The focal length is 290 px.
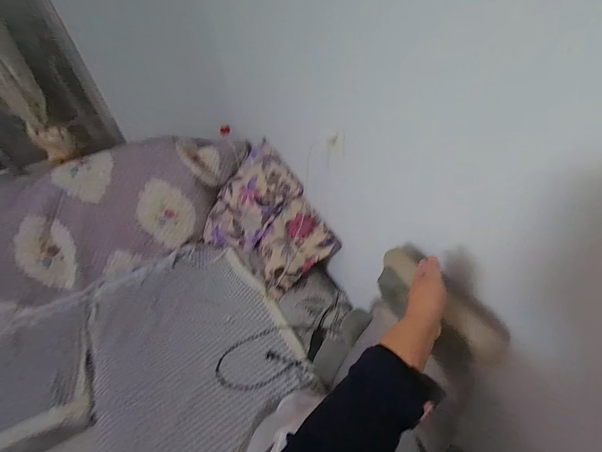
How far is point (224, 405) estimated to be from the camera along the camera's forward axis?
1.119 m

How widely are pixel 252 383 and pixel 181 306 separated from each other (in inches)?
24.41

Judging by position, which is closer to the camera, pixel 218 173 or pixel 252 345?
pixel 252 345

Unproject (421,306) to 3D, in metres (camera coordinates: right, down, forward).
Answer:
(0.166, 0.111, 0.405)

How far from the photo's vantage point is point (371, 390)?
1.221ft

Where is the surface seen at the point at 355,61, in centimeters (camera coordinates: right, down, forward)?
(17.3, -52.4, 93.4)

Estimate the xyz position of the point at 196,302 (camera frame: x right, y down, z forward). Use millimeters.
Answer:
(-554, 404, 1547)

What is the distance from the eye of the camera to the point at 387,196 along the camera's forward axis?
42.44 inches

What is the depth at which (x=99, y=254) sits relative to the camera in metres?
1.683

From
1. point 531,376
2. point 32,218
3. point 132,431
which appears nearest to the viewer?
point 531,376

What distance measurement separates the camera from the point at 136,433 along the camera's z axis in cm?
112.3

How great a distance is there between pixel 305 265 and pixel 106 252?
49.66 inches

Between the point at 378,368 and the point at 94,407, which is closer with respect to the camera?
the point at 378,368

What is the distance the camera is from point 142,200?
1.643 metres

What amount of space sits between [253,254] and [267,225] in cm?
17.9

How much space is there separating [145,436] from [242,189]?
1.091 m

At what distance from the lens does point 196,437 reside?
1.070 metres

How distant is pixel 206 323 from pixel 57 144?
106.9 centimetres

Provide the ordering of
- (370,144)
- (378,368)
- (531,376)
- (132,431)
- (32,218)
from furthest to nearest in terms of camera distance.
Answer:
(32,218) → (132,431) → (370,144) → (531,376) → (378,368)

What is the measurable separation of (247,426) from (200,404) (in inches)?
8.24

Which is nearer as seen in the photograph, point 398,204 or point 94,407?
point 398,204

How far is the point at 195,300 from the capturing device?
1561 mm

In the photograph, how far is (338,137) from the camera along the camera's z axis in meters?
0.898
